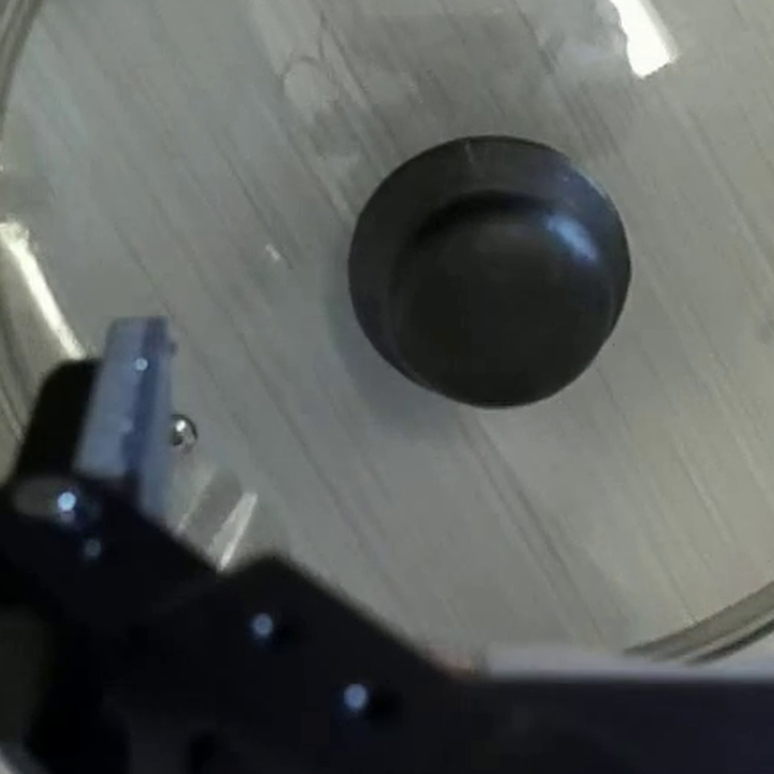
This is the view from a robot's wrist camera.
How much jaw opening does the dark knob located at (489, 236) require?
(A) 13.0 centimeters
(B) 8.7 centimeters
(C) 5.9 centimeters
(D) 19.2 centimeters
C

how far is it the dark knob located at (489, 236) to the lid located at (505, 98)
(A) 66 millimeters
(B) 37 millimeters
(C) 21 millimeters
A

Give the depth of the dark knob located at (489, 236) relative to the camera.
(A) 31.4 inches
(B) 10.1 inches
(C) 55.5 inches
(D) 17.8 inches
B

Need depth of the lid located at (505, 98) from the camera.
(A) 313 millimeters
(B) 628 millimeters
A

